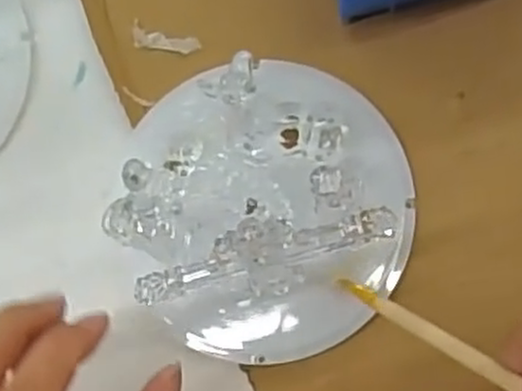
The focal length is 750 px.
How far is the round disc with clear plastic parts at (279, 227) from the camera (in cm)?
31.4
